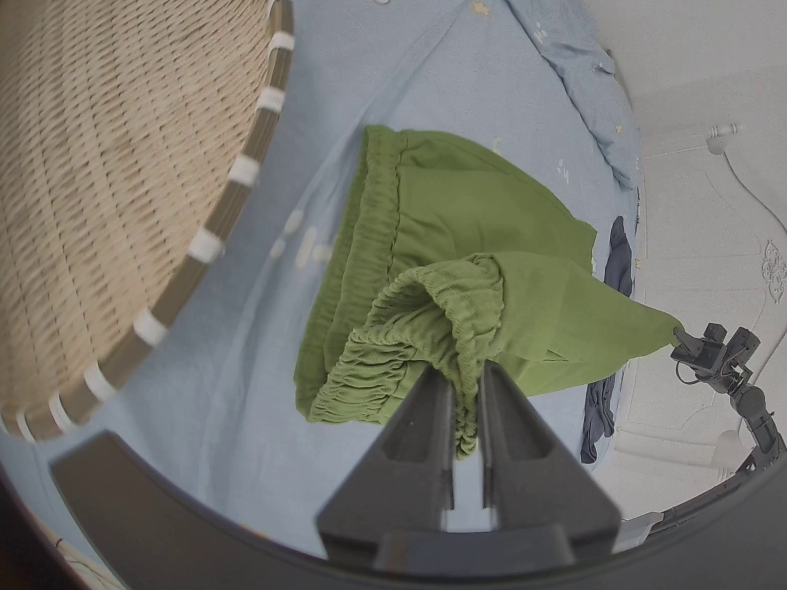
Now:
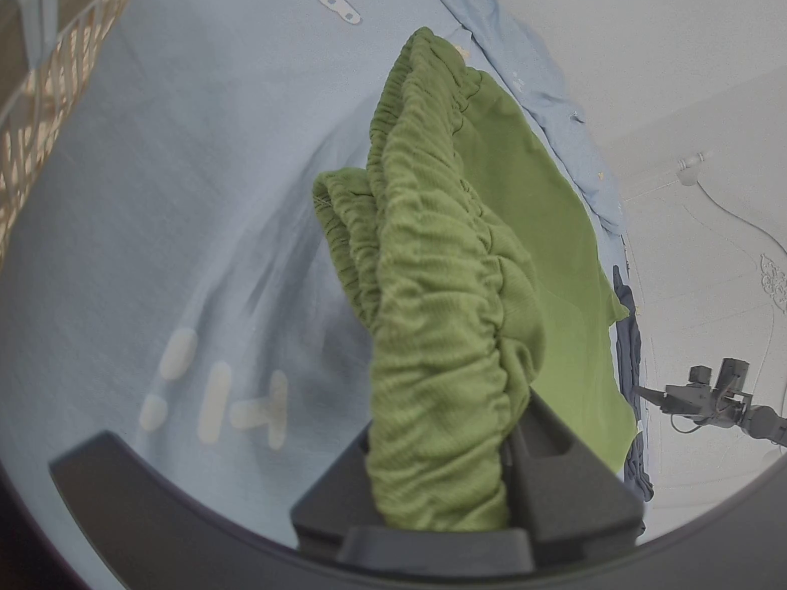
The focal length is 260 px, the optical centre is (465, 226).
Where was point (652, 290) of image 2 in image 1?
[655, 247]
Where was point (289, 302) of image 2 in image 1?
[347, 201]
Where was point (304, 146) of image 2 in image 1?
[354, 111]
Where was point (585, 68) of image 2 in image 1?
[629, 15]
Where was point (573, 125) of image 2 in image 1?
[596, 76]
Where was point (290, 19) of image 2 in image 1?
[336, 11]
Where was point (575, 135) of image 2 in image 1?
[596, 87]
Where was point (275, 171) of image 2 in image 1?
[338, 128]
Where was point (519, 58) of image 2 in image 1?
[544, 10]
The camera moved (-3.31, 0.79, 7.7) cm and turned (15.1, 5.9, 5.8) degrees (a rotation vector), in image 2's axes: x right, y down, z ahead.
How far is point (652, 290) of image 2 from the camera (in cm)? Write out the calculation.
Same point in image 1: (655, 247)
Lens distortion: too large to triangulate
Depth ≈ 88.4 cm
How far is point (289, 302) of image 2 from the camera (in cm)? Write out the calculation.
Same point in image 1: (347, 201)
Lens distortion: too large to triangulate
Depth ≈ 8.3 cm
